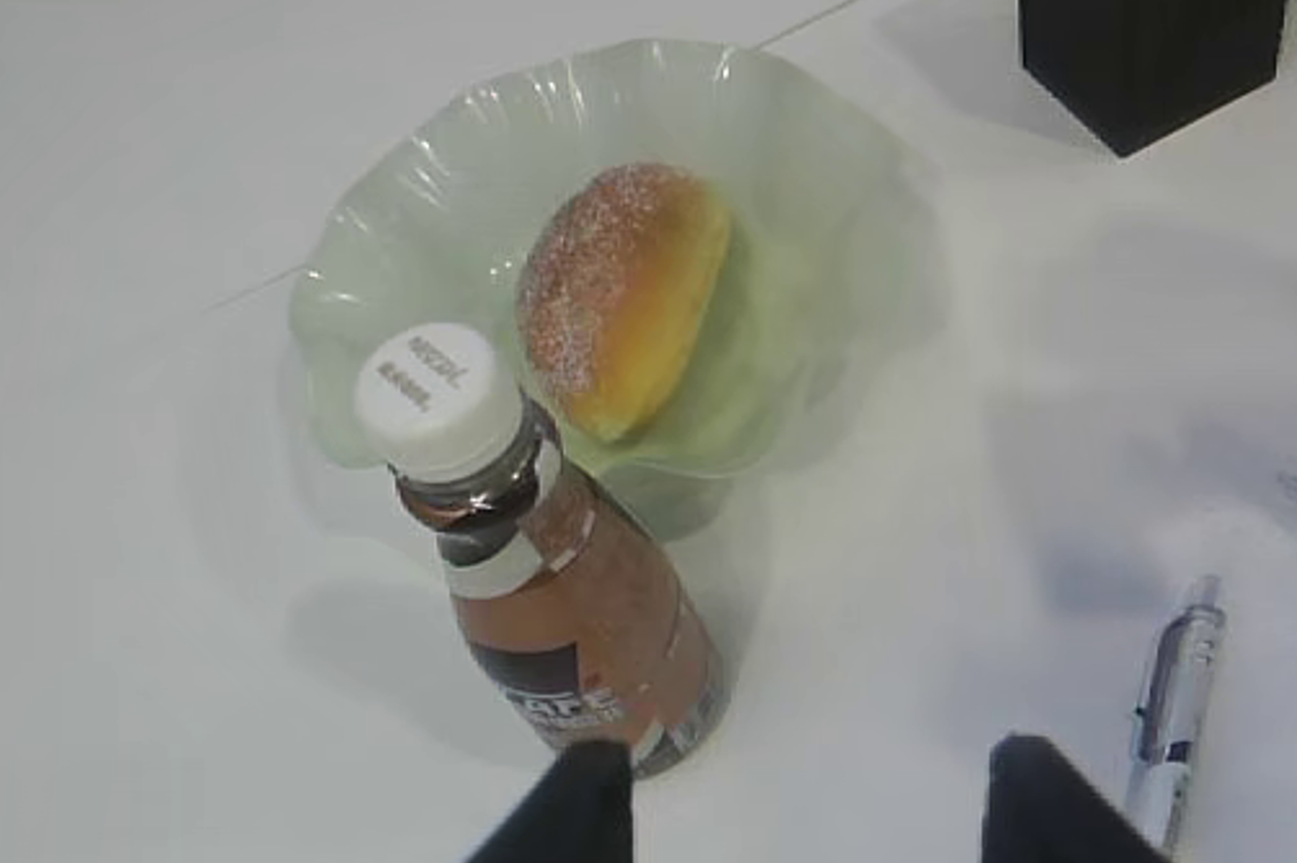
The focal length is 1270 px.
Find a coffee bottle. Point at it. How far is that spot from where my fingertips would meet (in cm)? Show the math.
Where the fingertips would meet: pixel (806, 830), depth ≈ 12.0 cm
Coffee bottle: pixel (582, 626), depth ≈ 31.4 cm
Ahead = object depth - fingertip depth = 31.4 - 12.0 = 19.4 cm
Right of the fingertips ≈ -5.2 cm
Down from the fingertips ≈ 0.1 cm
Distance = √(ahead² + right² + down²) = √(19.4² + (-5.2)² + 0.1²) = 20.1 cm
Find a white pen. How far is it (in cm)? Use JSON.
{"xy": [1184, 655], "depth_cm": 36.4}
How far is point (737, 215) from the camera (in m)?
0.491
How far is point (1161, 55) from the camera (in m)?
0.456
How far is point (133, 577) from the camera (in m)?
0.464
